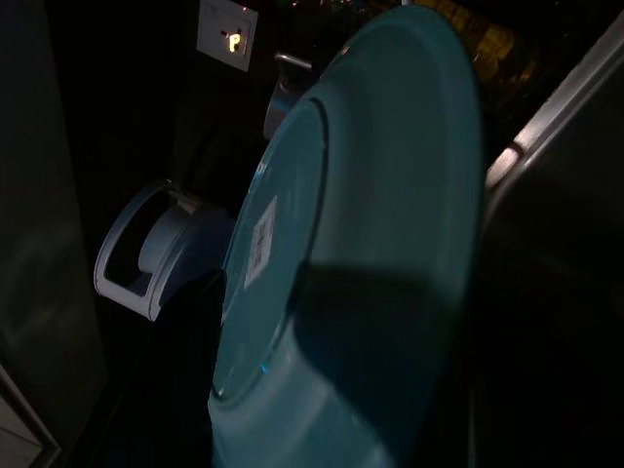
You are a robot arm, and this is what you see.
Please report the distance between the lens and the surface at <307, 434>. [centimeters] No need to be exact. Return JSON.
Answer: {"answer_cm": 10}
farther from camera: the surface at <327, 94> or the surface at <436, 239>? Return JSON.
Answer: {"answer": "surface at <327, 94>"}
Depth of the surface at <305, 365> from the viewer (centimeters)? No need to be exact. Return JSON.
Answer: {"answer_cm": 10}
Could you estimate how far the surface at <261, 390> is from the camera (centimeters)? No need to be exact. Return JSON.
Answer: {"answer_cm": 12}
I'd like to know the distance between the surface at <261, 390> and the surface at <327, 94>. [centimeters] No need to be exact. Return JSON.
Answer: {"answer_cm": 12}
